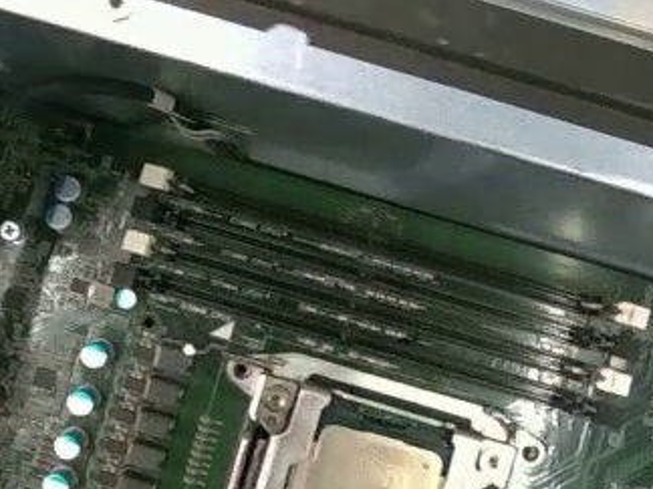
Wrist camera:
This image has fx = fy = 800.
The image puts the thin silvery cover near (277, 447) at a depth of 24.4cm.
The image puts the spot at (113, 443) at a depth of 24.4cm.
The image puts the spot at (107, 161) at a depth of 24.7cm.
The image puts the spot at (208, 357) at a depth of 24.9cm.
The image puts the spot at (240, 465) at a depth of 24.4cm.
